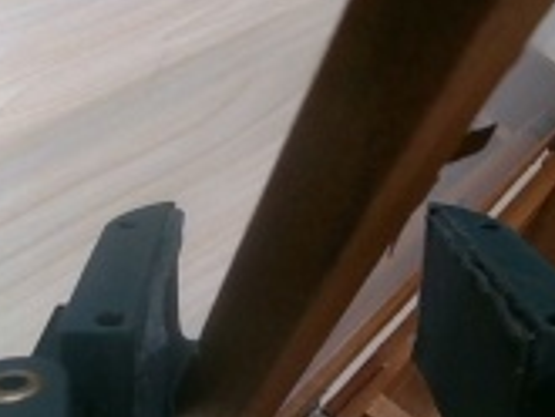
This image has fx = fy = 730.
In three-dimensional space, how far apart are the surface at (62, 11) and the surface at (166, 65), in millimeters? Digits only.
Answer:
63
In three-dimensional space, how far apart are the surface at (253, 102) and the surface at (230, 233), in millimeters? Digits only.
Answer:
88
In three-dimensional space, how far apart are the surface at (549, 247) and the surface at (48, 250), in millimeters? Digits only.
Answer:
172
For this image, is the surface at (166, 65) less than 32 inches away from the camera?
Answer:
yes
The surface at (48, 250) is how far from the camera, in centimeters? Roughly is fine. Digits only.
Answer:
24
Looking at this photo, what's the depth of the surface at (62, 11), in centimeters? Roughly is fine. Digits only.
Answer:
36
